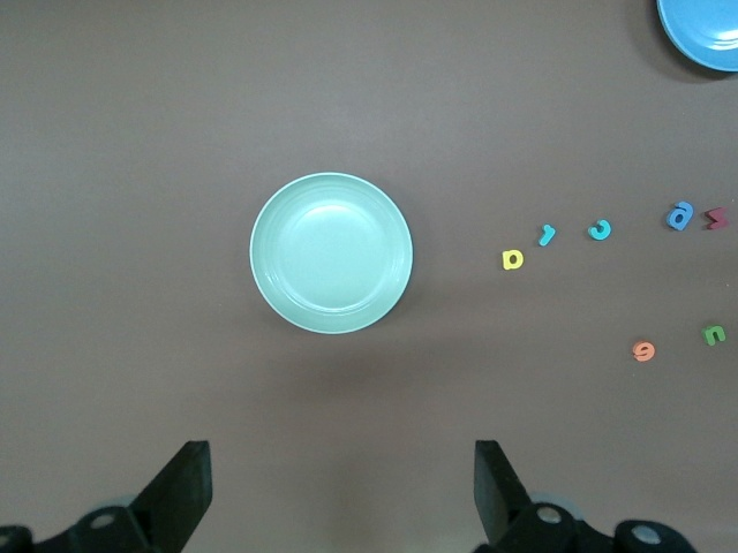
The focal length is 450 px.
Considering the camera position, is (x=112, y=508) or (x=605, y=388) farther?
(x=605, y=388)

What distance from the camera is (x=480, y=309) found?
58.3 cm

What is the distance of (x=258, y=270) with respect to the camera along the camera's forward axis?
553mm

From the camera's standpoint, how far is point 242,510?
63.4 centimetres

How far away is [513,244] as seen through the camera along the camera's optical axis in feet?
1.86

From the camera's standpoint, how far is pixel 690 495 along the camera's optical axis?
631 mm

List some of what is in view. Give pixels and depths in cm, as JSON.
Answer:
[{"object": "green plate", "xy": [331, 252], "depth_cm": 56.1}]

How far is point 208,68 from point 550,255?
1.575 feet

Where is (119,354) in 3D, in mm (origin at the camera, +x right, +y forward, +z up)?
(-338, 592, -97)

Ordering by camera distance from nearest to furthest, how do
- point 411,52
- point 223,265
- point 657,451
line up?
point 411,52 < point 223,265 < point 657,451

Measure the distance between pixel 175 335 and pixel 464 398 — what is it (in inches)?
15.50

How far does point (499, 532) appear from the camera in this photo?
0.392 feet

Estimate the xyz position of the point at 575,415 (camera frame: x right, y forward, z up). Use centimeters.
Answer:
(27.9, 61.0, -18.4)

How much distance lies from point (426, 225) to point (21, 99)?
51.4 centimetres

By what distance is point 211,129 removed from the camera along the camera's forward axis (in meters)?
0.54

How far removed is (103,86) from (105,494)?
54.9 centimetres

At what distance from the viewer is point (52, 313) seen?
1.911 feet

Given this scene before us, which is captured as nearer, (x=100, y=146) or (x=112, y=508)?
(x=112, y=508)
